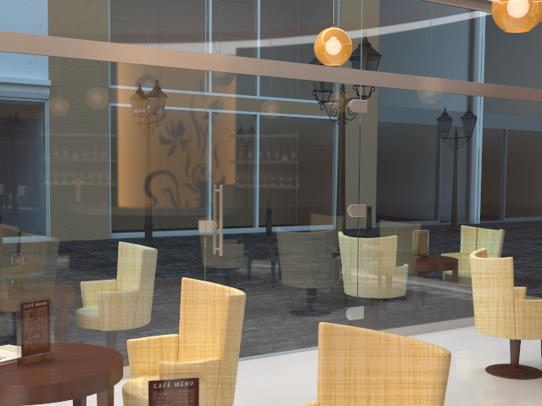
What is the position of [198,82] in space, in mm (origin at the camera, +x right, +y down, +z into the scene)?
(-600, -994, 6281)

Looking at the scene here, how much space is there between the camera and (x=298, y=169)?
6.84 m

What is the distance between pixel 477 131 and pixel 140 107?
3825mm

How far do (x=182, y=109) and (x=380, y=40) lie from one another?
7.28ft

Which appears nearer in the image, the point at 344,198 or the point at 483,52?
the point at 344,198

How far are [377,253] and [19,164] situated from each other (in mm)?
3470

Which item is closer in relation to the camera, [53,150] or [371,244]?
[53,150]

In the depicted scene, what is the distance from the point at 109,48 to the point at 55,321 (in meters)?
2.12

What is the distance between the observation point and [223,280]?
21.3 ft

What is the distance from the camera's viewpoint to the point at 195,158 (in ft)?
20.7

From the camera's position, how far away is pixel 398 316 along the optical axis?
7.54 meters

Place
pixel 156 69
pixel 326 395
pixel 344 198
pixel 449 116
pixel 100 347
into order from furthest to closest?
pixel 449 116 → pixel 344 198 → pixel 156 69 → pixel 100 347 → pixel 326 395

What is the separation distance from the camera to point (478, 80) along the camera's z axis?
7999mm

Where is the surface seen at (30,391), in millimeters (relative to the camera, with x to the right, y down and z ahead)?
(-1103, 867, 3500)

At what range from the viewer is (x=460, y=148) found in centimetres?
790

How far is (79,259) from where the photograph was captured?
5819mm

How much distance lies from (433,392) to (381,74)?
196 inches

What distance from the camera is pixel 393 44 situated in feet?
24.1

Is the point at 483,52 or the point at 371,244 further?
the point at 483,52

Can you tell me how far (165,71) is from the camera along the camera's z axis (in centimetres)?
613

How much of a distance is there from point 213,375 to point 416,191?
4.16m

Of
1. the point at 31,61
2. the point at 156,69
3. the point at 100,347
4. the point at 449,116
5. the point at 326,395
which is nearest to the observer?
the point at 326,395

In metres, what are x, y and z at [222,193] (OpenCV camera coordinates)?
(-0.41, -0.08, 6.37)
